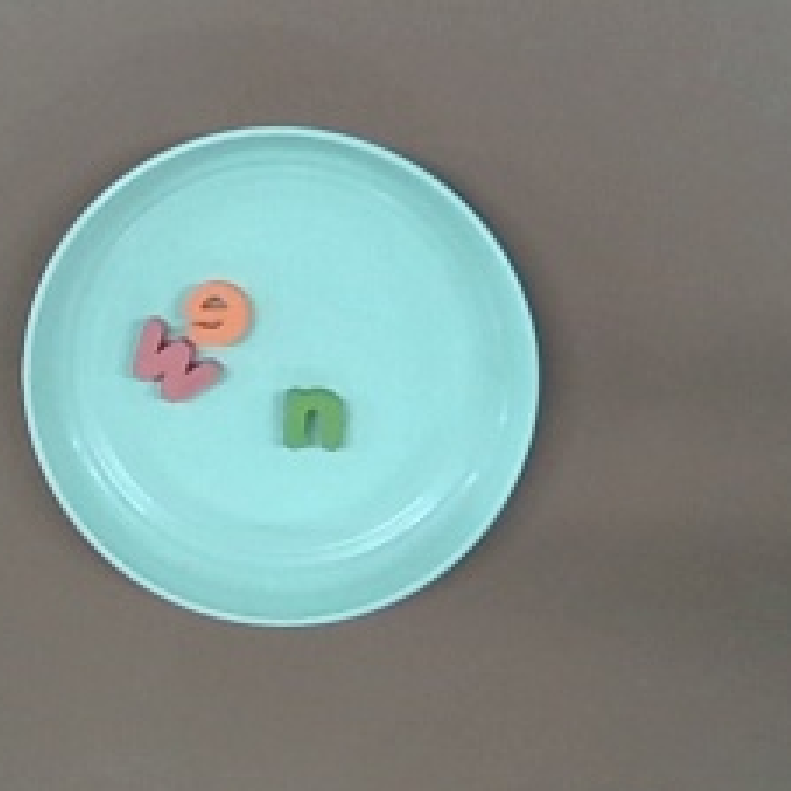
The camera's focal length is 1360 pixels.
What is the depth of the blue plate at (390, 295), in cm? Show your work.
Physical span ≈ 19.9 cm
Edges: (22, 378), (537, 378)
Apparent span = 537 − 22 = 515 px
Distance = focal length × physical span ÷ apparent span = 1360 × 19.9 ÷ 515 = 52.6 cm
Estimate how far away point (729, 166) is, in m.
0.52
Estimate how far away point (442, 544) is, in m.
0.54
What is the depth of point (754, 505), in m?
0.55
